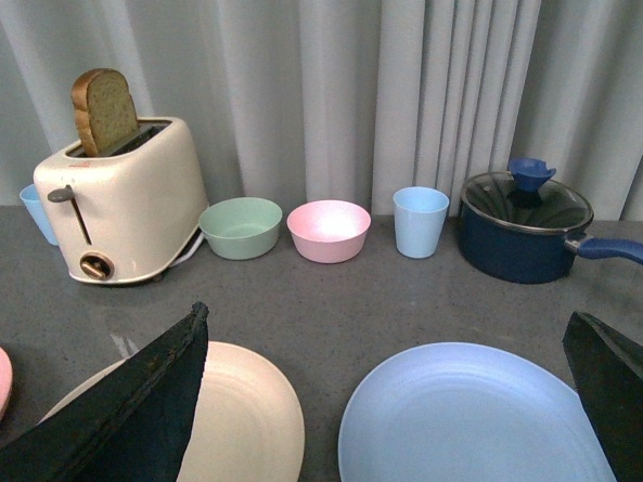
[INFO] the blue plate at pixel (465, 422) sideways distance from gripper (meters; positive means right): +0.096
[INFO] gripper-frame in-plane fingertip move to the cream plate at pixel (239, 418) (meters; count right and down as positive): -0.103, +0.263
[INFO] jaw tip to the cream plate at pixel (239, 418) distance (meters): 0.328
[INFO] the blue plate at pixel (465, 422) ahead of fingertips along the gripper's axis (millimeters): 167
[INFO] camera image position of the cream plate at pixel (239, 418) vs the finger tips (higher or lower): lower
